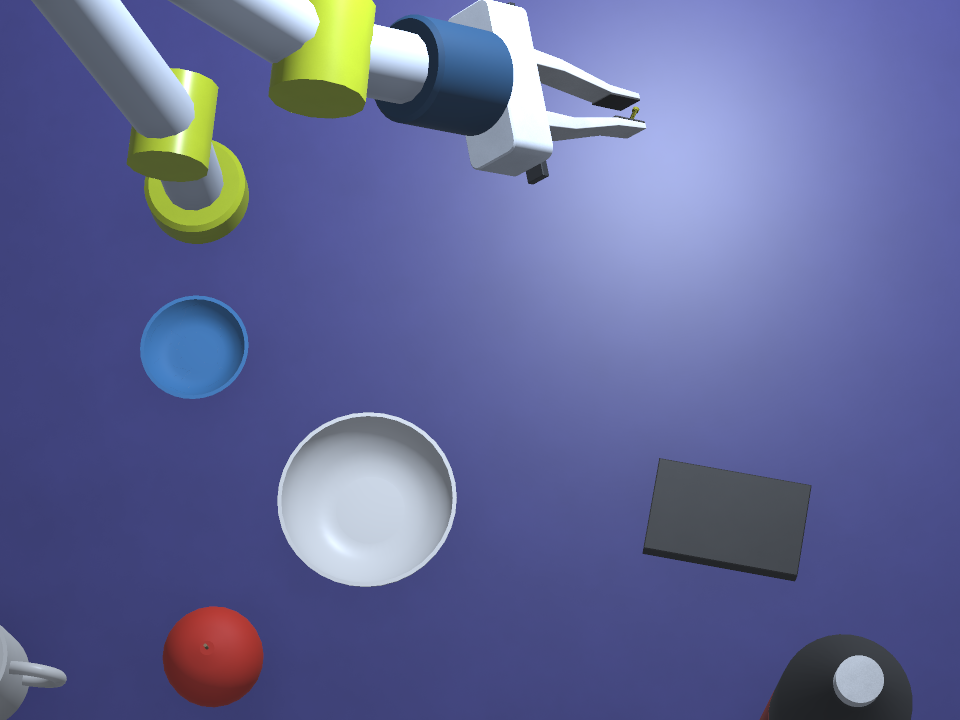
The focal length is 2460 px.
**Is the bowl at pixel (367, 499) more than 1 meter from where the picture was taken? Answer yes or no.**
Yes

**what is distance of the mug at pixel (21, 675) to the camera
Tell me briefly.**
About 1.84 meters.

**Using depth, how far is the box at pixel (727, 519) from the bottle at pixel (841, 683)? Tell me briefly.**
0.34 meters or so.

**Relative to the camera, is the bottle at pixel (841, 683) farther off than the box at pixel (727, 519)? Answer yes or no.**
No

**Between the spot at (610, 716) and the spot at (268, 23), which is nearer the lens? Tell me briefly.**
Looks like the spot at (268, 23).

